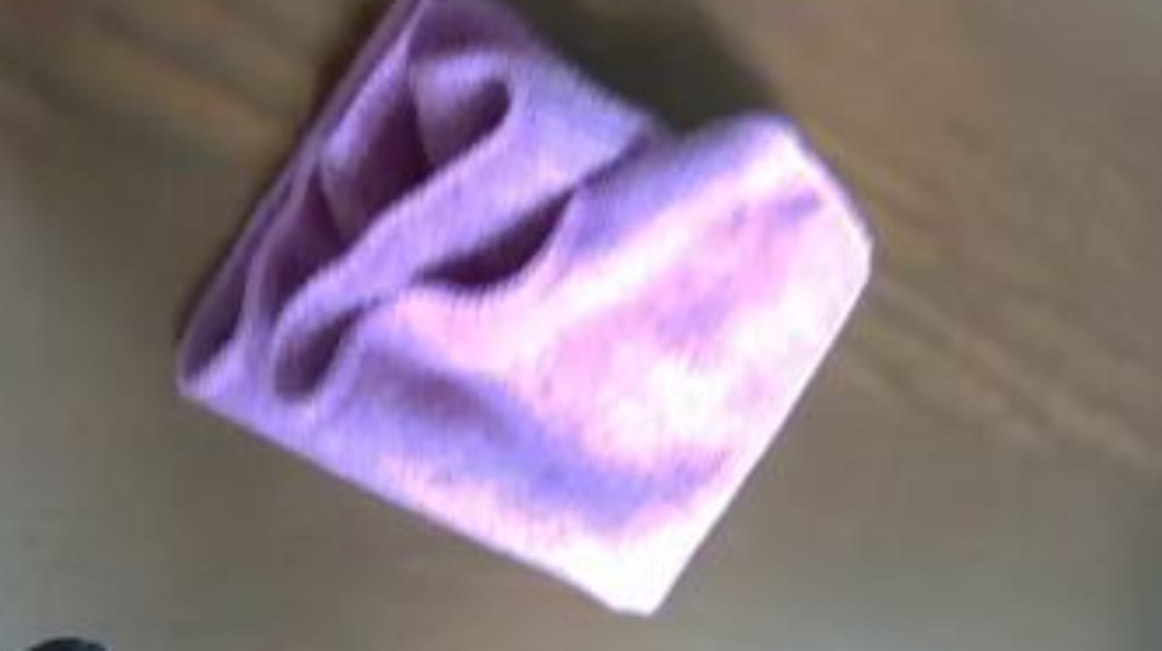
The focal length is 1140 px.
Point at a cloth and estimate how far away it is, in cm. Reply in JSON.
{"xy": [537, 285], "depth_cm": 22.6}
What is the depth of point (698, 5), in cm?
31.3
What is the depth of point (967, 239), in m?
0.402
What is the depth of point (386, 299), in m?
0.224
